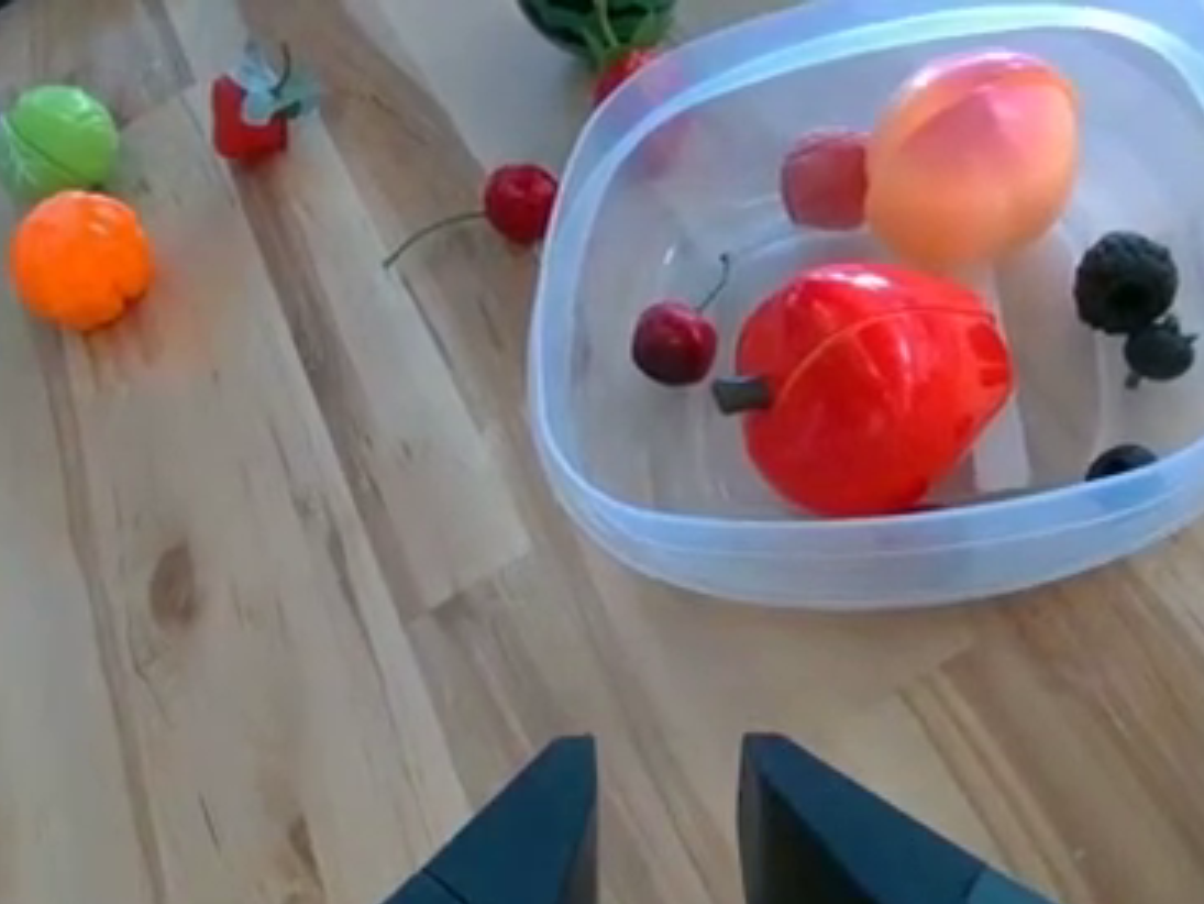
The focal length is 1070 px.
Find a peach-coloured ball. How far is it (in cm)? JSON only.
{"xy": [971, 150], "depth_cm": 26.2}
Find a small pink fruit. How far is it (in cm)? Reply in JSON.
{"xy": [826, 163], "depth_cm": 31.4}
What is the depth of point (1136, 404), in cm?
26.6
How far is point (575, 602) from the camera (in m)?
0.293
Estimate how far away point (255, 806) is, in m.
0.297
